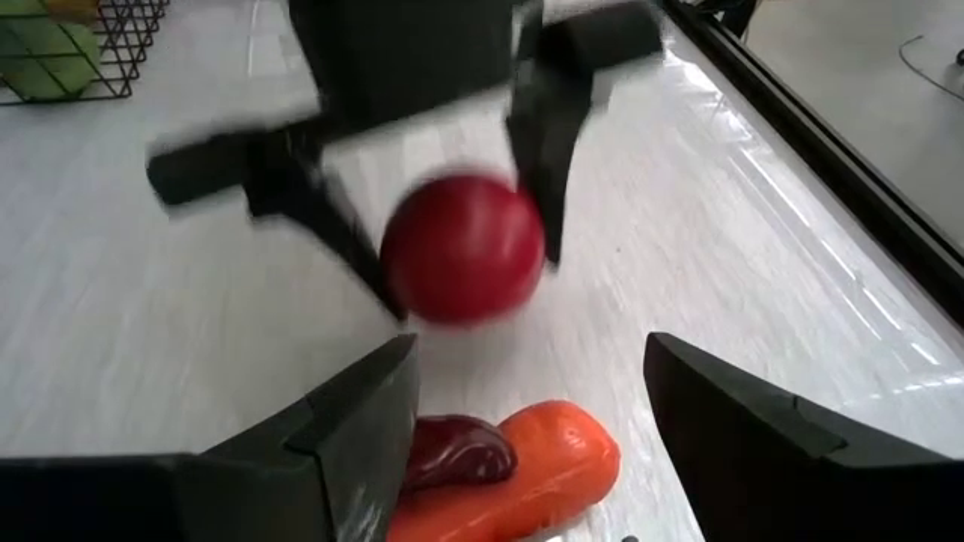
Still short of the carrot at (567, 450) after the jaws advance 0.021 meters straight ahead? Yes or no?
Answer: yes
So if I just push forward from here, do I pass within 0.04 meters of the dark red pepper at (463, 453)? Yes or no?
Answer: no
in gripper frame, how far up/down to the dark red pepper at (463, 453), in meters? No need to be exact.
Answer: down 0.05 meters
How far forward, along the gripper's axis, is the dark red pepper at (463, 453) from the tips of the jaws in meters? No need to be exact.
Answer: 0.03 meters
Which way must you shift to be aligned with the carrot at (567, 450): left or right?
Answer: right
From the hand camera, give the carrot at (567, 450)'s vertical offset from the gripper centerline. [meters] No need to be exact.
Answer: down 0.06 meters
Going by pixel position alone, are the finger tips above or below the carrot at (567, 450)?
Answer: above
